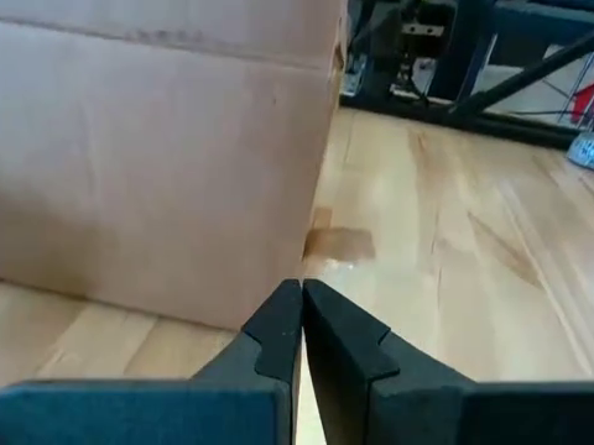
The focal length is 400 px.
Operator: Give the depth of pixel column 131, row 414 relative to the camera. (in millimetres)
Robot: ~33 mm
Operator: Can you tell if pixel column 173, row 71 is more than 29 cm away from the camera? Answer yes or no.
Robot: no
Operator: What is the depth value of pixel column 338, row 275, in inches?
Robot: ~11.1 in
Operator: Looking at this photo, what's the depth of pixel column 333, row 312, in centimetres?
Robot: ~8.3 cm
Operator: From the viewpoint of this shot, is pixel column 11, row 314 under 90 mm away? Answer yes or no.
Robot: no
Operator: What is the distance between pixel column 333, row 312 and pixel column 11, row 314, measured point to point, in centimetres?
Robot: ~21.6 cm
